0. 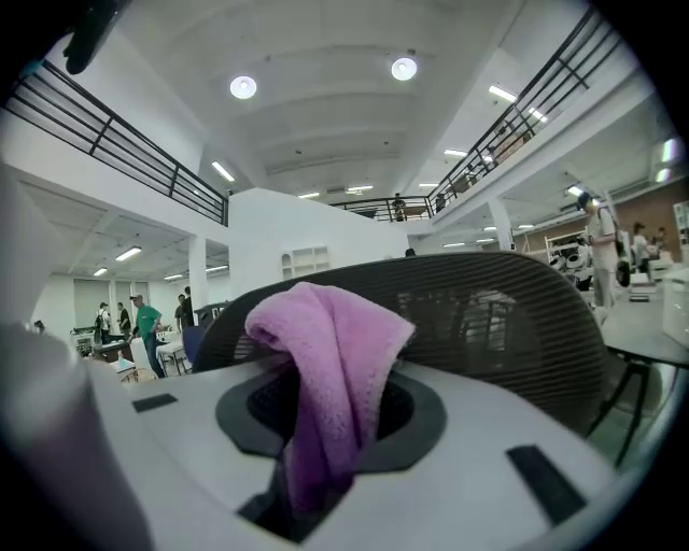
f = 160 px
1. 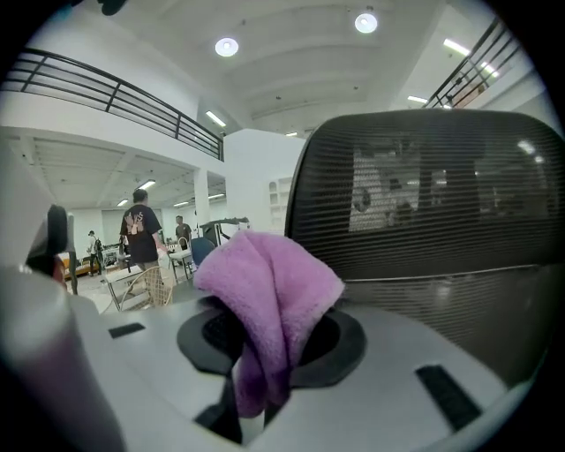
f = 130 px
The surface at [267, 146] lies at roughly 295 centimeters from the camera.
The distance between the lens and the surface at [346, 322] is 7 centimeters.
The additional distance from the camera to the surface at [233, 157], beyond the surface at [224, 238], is 103 centimeters.
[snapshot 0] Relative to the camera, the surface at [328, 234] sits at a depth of 302 centimeters.
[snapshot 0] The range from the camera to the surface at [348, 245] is 303 centimeters.
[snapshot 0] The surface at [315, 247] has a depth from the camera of 295 centimeters.
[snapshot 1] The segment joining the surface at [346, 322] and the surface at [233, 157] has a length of 392 centimeters.
